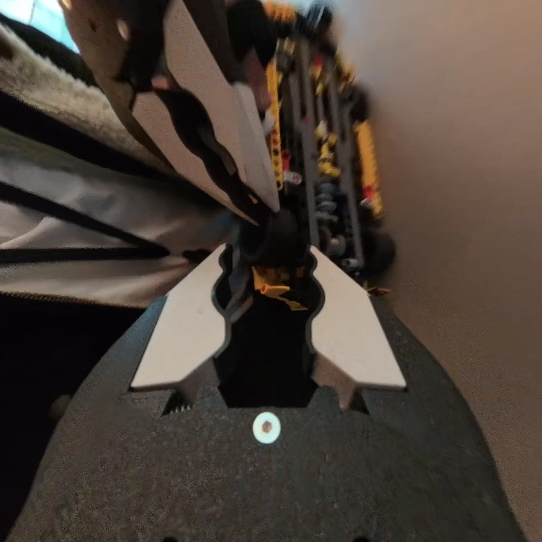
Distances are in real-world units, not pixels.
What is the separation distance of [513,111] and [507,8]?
0.077 meters

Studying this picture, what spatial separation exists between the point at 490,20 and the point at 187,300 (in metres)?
0.284

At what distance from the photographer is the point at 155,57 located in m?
0.127

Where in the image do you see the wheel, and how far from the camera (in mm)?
(278, 231), 139 mm

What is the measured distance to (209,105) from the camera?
0.116 metres

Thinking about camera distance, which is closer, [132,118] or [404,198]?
[132,118]

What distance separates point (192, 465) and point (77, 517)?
19 mm

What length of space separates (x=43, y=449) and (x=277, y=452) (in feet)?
0.717

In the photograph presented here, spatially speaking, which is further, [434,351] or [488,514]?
[434,351]

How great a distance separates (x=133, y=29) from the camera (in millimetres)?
111

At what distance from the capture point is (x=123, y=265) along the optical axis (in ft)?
0.829

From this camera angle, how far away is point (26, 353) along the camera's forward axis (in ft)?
0.578

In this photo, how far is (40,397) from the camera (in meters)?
0.172

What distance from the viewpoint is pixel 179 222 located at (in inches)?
12.07

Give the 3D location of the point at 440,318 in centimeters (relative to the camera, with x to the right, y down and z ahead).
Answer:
(13.2, 3.7, 17.7)

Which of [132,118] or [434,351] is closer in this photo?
[132,118]

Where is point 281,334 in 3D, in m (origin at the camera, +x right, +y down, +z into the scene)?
(0.013, 0.078, 0.280)

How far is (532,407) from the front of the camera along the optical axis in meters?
0.138
